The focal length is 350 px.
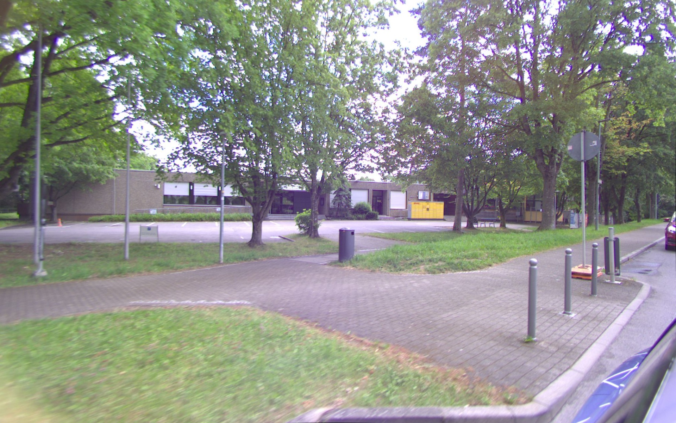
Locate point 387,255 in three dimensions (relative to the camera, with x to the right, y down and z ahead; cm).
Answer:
(152, 129, 982)

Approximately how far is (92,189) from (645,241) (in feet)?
124

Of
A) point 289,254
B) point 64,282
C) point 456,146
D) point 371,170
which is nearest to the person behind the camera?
point 64,282

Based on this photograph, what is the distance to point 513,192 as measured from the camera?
33670 millimetres

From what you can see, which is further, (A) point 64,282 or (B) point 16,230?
(B) point 16,230

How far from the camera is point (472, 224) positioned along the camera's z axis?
3088cm

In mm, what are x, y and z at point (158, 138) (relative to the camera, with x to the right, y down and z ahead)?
(-9575, -3602, 19098)

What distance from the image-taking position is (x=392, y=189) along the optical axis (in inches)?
1633

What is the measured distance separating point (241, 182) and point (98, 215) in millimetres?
22285

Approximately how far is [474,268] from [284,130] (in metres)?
6.91

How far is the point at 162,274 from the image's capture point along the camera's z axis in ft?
29.6

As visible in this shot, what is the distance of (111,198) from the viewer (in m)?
31.1

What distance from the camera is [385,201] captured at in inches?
1637

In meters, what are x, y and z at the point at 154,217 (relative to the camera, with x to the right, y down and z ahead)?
(-15.50, 0.85, 30.33)

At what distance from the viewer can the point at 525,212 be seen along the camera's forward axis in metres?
46.6

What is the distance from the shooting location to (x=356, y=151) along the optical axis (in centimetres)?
1892

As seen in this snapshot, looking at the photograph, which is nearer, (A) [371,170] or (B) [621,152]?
(A) [371,170]

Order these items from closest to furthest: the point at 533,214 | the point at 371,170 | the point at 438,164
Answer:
the point at 371,170 → the point at 438,164 → the point at 533,214

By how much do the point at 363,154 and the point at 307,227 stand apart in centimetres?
550

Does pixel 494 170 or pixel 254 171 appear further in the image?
pixel 494 170

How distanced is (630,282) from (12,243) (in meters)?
19.7

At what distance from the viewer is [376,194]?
4187cm

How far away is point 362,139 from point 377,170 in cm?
184
